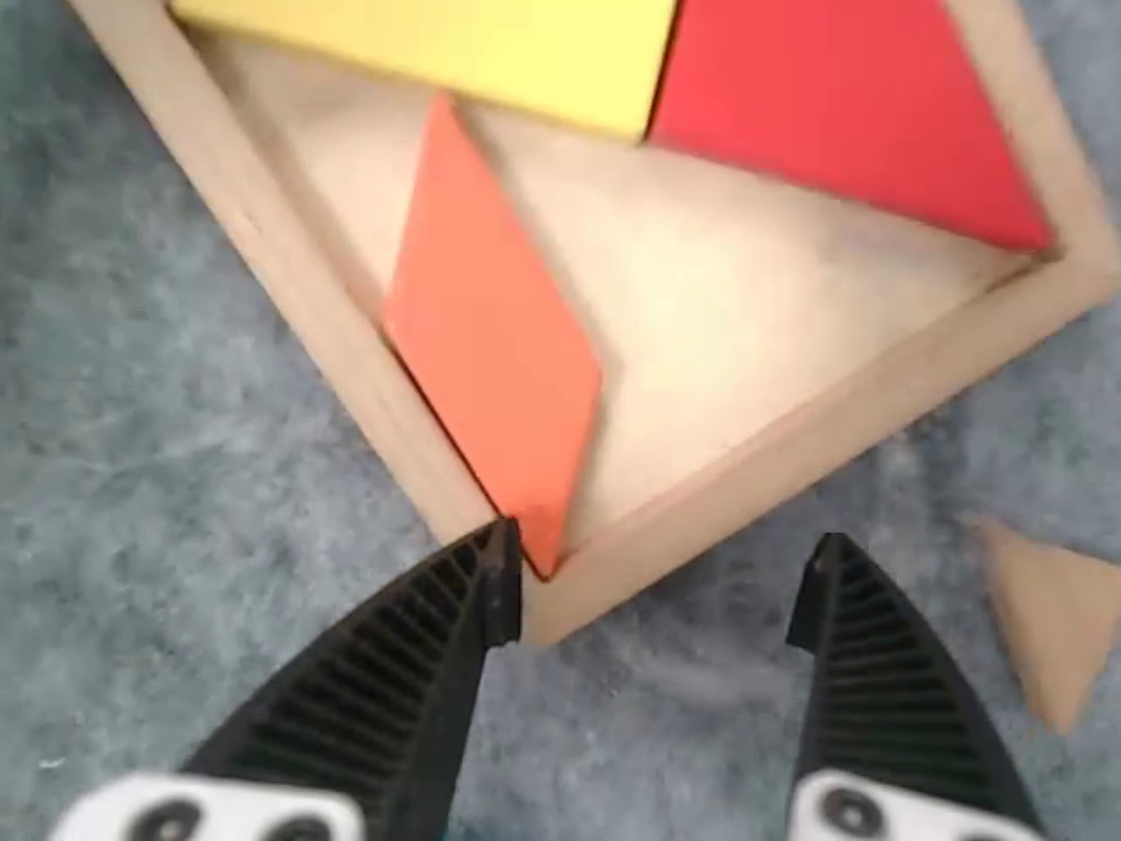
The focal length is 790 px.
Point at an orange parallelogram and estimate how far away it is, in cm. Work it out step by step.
Position in the image: (494, 333)
Opposite edges: (415, 381), (563, 295)
Size in the image = sqrt((563 - 415)**2 + (381 - 295)**2) = 171 px
Real size ~ 2.7 cm
Distance from the camera = focal length * real size / size in the image = 790 * 2.7 / 171 = 12.5 cm
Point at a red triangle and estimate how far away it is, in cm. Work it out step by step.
Position in the image: (841, 104)
Opposite edges: (677, 37), (1002, 133)
Size in the image = sqrt((1002 - 677)**2 + (133 - 37)**2) = 339 px
Real size ~ 5.5 cm
Distance from the camera = focal length * real size / size in the image = 790 * 5.5 / 339 = 12.8 cm
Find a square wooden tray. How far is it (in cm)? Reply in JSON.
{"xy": [841, 423], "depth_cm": 13.2}
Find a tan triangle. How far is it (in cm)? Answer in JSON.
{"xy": [1053, 612], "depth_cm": 14.7}
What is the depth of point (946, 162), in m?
0.127
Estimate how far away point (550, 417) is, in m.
0.129
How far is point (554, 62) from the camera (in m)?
0.121
